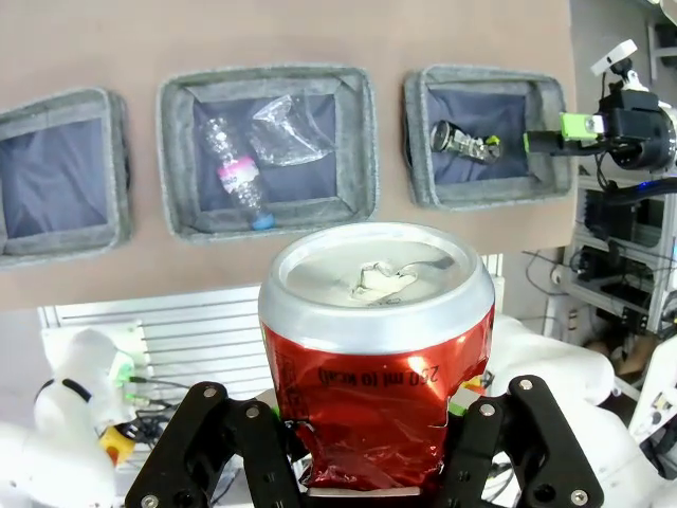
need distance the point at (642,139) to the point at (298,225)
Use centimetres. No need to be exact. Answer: 45 centimetres.
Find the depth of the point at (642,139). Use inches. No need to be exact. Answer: 11 inches.
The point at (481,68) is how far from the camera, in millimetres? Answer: 510 millimetres.
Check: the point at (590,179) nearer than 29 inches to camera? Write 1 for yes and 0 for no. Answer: 0
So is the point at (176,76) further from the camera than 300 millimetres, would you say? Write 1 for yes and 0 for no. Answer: 1
